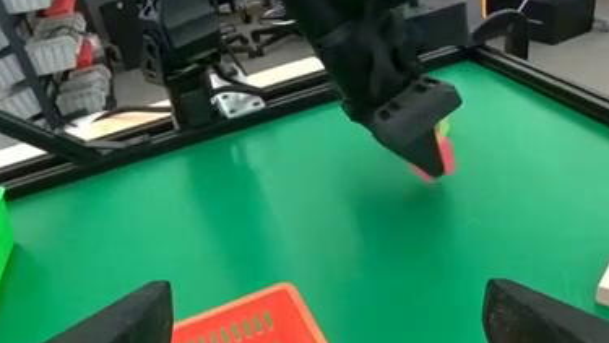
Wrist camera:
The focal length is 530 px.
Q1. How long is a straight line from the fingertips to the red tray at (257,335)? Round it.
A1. 22 centimetres

